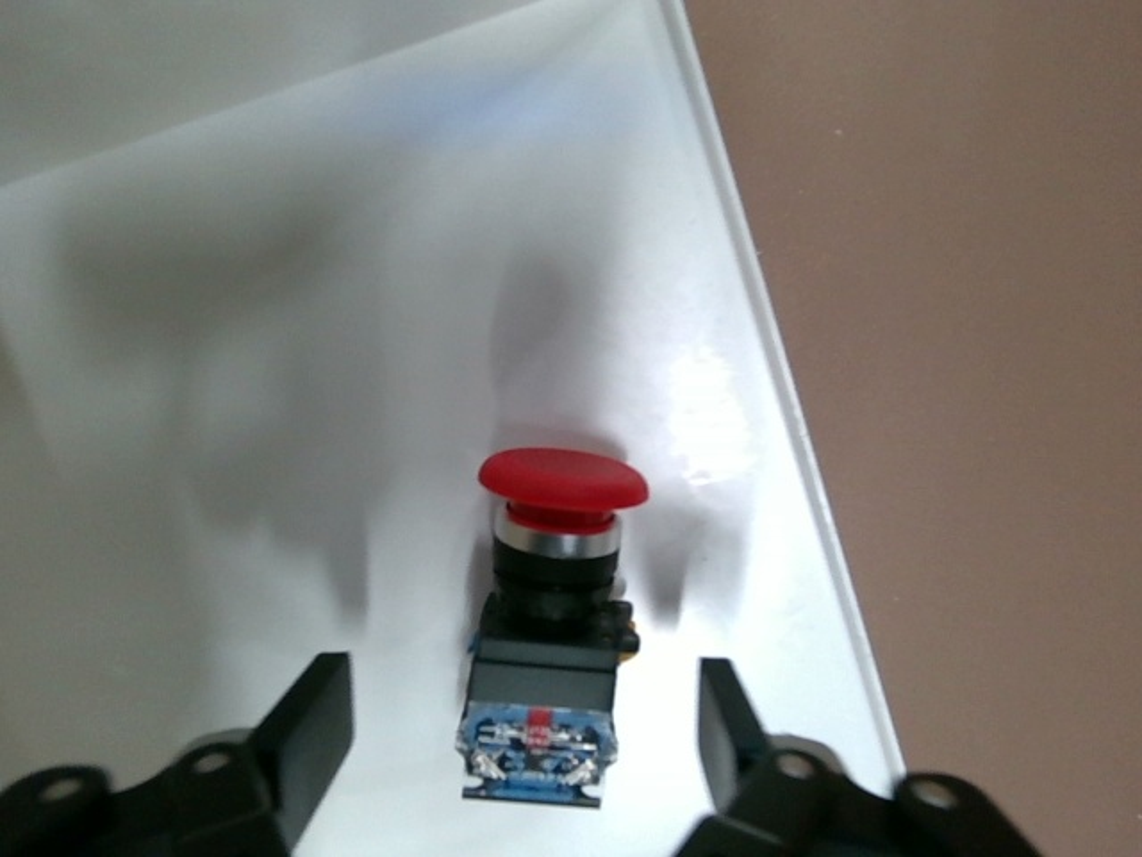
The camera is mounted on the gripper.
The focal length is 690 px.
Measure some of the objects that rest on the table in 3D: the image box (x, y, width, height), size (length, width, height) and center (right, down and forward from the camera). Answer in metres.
red emergency stop button: [478, 448, 172, 86]; [0.042, 0.020, 0.026]; [-0.002, 0.016, 0.185] m

